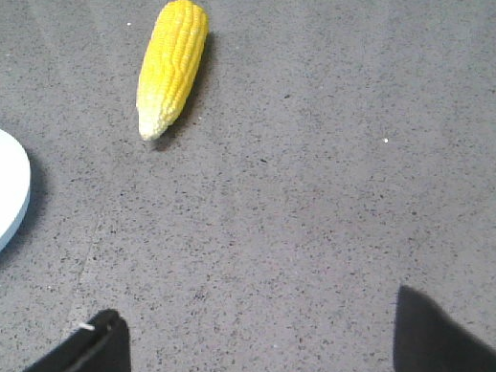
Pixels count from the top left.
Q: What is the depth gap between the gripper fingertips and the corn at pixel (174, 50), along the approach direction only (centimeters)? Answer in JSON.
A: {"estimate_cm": 35.3}
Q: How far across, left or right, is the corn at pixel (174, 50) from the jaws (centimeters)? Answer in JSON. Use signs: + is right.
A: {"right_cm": -7.9}
